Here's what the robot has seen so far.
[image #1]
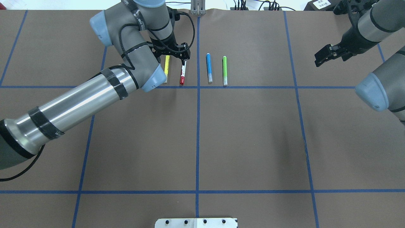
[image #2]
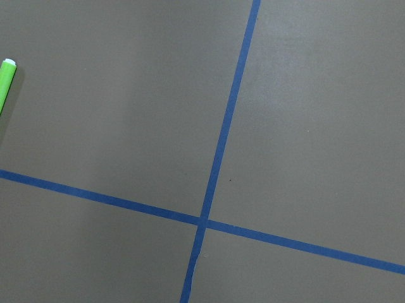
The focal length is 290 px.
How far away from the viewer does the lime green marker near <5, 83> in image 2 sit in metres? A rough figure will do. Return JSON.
{"estimate_m": 0.36}

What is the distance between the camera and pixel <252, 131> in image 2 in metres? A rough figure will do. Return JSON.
{"estimate_m": 0.37}

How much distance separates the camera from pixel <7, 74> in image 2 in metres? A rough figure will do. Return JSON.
{"estimate_m": 0.37}

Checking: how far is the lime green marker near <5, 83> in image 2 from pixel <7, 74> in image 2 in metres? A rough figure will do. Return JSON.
{"estimate_m": 0.01}

